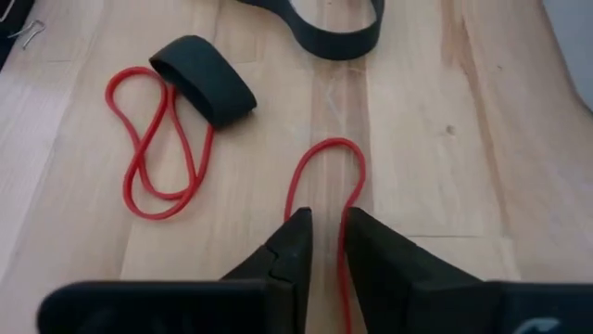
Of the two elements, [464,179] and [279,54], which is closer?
[464,179]

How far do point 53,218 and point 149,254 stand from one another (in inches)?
1.72

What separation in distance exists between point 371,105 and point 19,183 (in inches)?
5.88

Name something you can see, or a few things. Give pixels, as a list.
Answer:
- small black band (205, 79)
- red rubber band (323, 172)

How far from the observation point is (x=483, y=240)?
0.10 metres

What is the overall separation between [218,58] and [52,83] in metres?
0.09

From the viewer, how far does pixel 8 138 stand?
132 mm

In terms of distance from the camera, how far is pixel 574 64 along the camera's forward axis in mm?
130

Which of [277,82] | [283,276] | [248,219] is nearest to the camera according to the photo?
[283,276]

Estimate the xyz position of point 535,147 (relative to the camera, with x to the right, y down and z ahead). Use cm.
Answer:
(9.3, -0.8, 11.7)

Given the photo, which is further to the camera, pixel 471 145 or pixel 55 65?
pixel 55 65

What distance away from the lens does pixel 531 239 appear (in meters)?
0.10

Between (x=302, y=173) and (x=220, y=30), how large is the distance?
0.09 m

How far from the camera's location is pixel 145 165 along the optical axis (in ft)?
0.41

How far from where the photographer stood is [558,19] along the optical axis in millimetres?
138

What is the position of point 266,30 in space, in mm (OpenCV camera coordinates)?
(-15, -66, 145)

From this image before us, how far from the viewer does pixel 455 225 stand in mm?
107

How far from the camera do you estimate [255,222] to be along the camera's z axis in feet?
0.37
